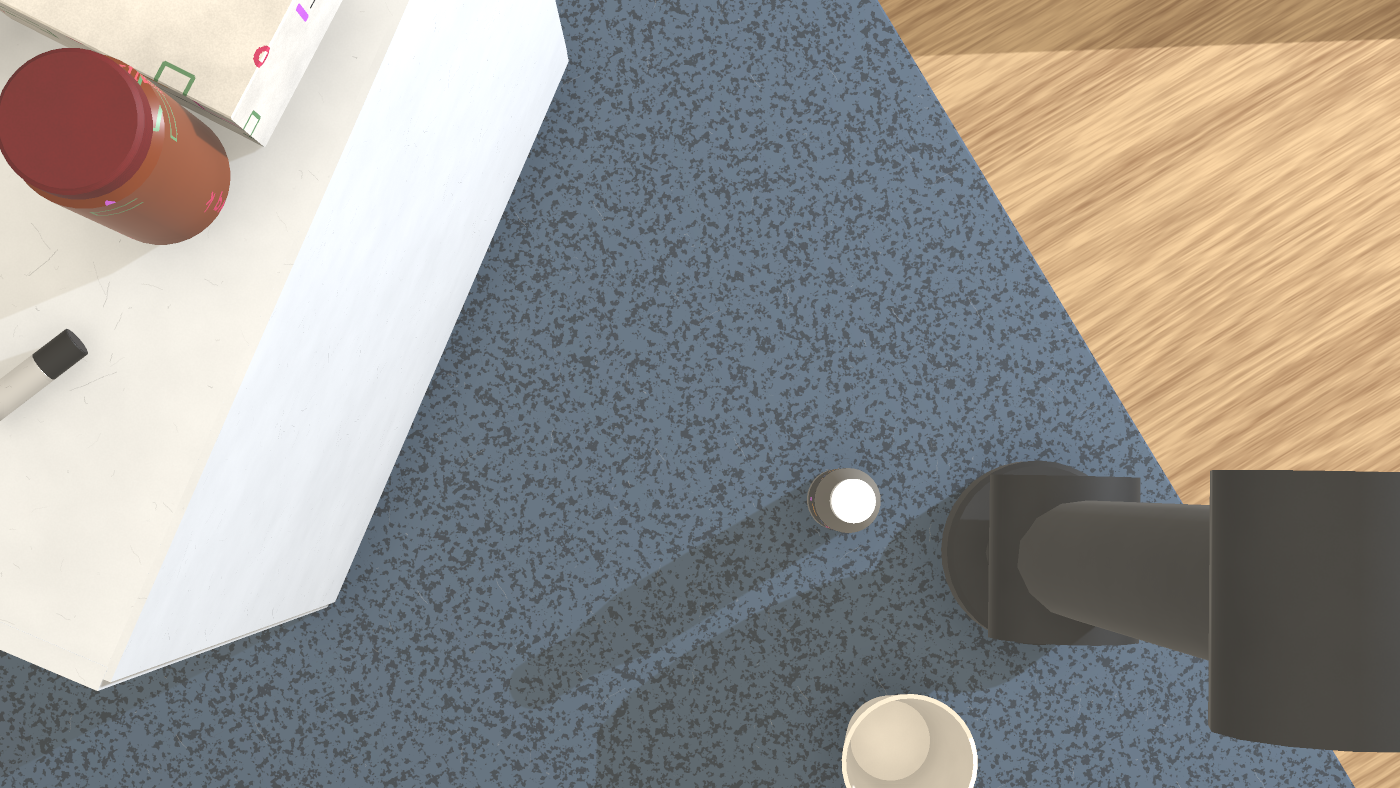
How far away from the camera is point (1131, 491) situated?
117.9 cm

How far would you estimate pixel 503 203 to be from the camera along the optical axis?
1.311 m

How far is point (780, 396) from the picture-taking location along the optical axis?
4.348ft

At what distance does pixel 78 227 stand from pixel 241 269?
0.244 ft

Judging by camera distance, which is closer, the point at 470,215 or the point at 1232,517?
the point at 1232,517

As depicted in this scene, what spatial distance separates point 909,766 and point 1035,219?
859mm

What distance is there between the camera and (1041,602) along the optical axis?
1.160 metres

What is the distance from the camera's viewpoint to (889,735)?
1.310 meters

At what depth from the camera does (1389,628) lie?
702 mm

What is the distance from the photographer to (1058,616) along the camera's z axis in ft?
3.804

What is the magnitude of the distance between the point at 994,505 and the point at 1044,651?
17.3 centimetres

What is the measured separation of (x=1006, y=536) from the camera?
1.185 m

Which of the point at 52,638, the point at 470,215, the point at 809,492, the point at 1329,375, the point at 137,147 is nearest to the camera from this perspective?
the point at 137,147

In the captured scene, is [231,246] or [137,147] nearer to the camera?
[137,147]

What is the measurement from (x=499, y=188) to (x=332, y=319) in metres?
0.369

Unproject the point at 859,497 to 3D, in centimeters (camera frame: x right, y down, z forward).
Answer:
(10.8, 7.0, 120.7)

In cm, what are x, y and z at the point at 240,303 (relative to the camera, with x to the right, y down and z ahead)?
(-20.3, -4.0, 79.1)
